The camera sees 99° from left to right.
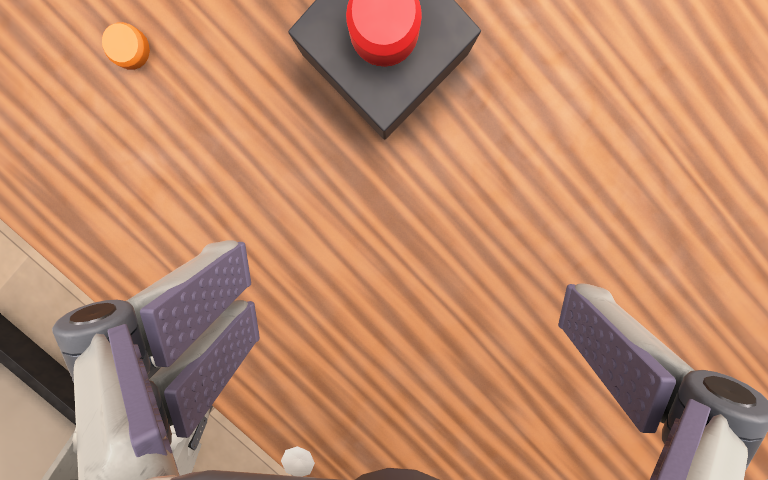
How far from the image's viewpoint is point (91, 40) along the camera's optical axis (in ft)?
1.114

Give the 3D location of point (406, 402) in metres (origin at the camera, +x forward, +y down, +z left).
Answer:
(0.389, 0.190, -0.026)

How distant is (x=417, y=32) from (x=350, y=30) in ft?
0.175

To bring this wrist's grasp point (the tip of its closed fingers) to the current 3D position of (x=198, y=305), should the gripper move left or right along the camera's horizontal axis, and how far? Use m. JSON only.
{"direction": "left", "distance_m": 0.063}

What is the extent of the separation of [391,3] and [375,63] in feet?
0.146

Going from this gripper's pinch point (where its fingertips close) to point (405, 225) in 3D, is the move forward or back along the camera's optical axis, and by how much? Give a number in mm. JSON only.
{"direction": "forward", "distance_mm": 230}

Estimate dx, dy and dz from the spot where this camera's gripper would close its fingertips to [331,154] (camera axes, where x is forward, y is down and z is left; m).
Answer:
(0.221, -0.113, 0.063)

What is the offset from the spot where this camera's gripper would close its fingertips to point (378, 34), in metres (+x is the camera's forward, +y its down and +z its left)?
(0.128, -0.183, 0.012)

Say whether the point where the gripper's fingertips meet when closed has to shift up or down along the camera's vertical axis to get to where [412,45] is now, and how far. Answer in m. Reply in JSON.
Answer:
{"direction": "up", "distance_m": 0.183}

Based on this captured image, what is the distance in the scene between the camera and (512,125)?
13.57 inches

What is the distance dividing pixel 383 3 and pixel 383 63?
4.2cm

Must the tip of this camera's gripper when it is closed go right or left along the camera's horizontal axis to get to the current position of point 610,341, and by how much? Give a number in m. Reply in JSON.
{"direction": "right", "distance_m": 0.059}

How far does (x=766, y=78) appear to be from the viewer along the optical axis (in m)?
0.335

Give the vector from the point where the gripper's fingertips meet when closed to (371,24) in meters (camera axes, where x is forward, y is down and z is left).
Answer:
(0.127, -0.190, 0.017)

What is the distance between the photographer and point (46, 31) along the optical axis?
0.339 metres

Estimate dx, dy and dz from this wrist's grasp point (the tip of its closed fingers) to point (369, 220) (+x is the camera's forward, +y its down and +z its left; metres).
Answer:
(0.230, -0.044, 0.023)

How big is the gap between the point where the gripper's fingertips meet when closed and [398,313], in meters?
0.251

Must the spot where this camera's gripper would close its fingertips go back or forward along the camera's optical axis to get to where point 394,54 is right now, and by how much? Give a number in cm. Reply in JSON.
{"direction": "forward", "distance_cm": 13.7}

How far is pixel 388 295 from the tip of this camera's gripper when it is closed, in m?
0.244

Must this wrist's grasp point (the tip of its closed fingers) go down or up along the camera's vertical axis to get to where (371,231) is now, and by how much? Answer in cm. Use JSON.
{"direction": "up", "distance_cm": 3.2}
